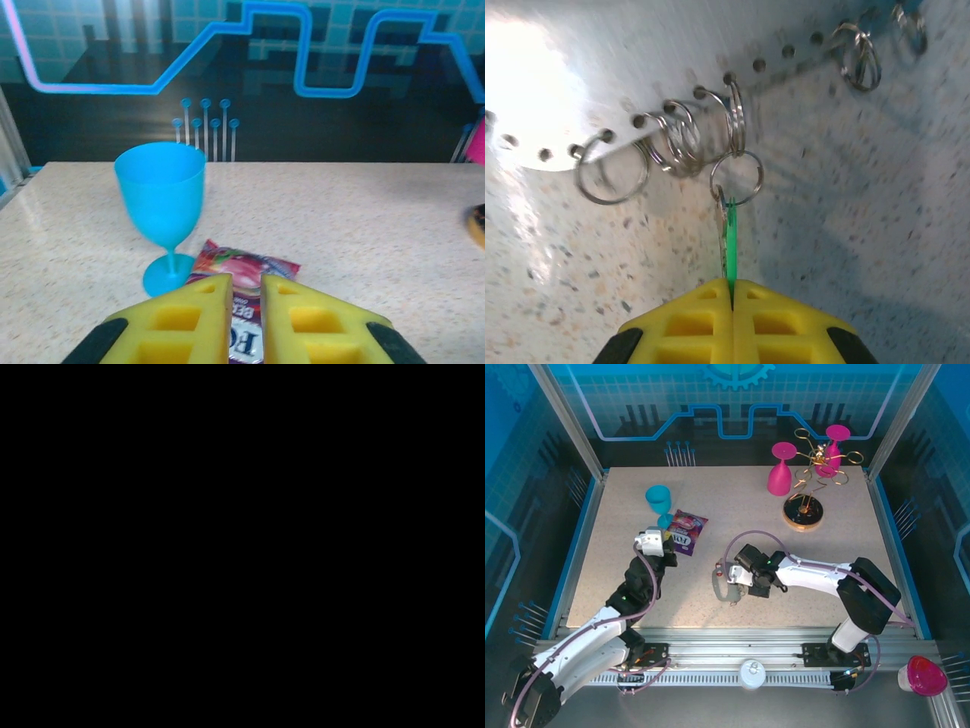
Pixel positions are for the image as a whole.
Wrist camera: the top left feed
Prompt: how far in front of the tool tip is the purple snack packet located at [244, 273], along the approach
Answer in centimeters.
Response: 18.8 centimeters

